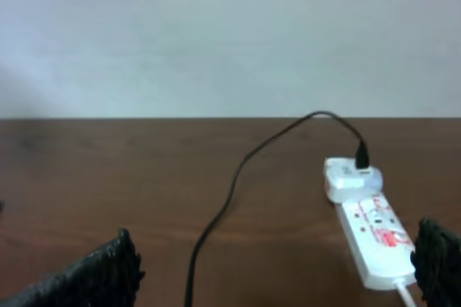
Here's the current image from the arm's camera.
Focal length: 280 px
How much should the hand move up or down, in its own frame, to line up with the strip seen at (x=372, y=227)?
down: 0.134 m
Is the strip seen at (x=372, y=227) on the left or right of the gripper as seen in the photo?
right
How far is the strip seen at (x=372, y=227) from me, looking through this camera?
approx. 0.315 m
